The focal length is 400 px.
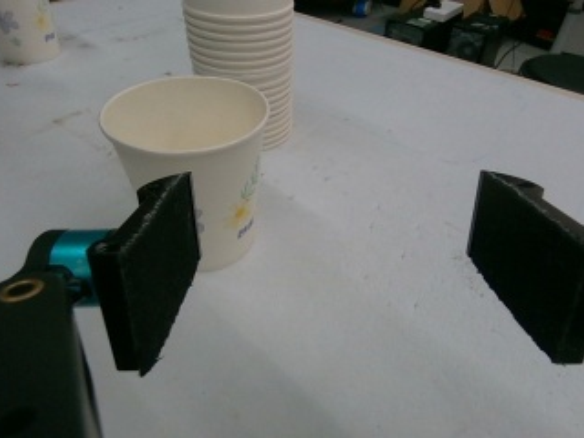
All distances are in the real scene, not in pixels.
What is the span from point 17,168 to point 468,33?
1716mm

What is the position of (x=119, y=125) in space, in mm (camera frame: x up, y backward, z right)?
(43, -184, -79)

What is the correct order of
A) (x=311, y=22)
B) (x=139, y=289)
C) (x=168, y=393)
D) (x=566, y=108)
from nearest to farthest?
(x=139, y=289) → (x=168, y=393) → (x=566, y=108) → (x=311, y=22)

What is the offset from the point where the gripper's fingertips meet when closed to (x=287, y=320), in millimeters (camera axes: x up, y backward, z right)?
(-42, -78, -14)

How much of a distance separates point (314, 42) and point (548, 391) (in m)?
0.427

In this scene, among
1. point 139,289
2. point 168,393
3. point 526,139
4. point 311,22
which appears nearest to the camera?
point 139,289

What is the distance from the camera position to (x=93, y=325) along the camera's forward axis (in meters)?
0.186

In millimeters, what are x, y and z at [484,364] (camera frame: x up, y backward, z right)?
(-65, -175, 87)

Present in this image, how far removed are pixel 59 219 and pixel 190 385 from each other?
0.137 m

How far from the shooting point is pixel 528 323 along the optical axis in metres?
0.085

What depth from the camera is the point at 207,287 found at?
0.668 feet

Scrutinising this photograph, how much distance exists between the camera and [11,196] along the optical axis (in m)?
0.253

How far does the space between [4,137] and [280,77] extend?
0.698 feet

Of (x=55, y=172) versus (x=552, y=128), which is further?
(x=552, y=128)

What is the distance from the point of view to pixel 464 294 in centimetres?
20.3

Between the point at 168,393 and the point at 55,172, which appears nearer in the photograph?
the point at 168,393

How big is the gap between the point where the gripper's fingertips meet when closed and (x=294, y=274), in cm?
10.2

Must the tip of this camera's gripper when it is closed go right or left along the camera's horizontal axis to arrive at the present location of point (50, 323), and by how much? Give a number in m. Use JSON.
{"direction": "left", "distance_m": 0.048}

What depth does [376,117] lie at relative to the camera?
341 millimetres

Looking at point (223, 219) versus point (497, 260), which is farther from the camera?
point (223, 219)

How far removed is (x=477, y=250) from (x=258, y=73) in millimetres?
199

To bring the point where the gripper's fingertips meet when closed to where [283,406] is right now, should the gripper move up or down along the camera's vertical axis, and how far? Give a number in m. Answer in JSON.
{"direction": "down", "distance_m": 0.069}

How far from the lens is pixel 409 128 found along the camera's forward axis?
32.8 centimetres

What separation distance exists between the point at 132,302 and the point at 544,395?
175mm

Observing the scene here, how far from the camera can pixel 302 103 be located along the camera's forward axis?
0.358 m

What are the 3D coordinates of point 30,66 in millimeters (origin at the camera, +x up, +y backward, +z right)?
(152, -399, -261)

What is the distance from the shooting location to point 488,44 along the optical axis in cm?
157.4
